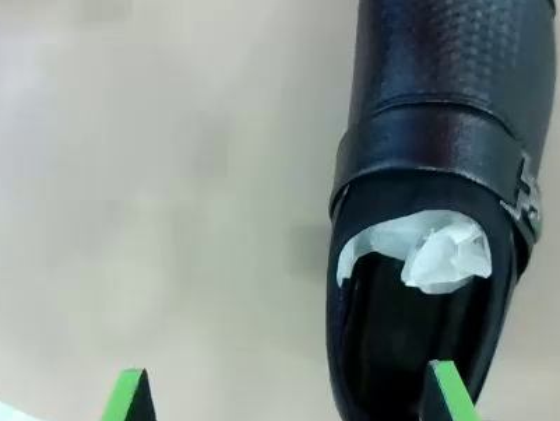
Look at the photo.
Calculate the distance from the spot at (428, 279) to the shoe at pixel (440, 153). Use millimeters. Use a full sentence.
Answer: In the real scene, the spot at (428, 279) and the shoe at pixel (440, 153) are separated by 44 mm, point to point.
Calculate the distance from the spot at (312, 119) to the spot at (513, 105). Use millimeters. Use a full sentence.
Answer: In the real scene, the spot at (312, 119) and the spot at (513, 105) are separated by 111 mm, point to point.
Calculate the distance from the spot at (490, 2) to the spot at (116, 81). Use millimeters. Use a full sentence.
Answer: In the real scene, the spot at (490, 2) and the spot at (116, 81) are separated by 207 mm, point to point.
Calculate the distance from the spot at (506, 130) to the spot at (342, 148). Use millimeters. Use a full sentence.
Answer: In the real scene, the spot at (506, 130) and the spot at (342, 148) are separated by 56 mm, point to point.
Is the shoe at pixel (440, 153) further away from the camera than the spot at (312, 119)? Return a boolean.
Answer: False
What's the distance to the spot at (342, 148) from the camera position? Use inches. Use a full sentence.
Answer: The depth of the spot at (342, 148) is 6.9 in.
